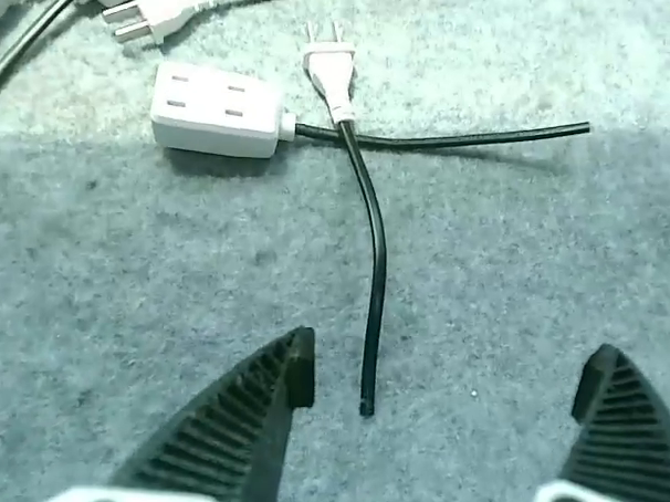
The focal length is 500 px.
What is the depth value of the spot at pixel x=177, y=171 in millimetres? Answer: 207 mm
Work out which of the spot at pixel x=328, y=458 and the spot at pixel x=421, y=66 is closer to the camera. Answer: The spot at pixel x=328, y=458
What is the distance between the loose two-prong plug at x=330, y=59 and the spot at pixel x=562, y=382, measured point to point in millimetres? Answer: 170 mm
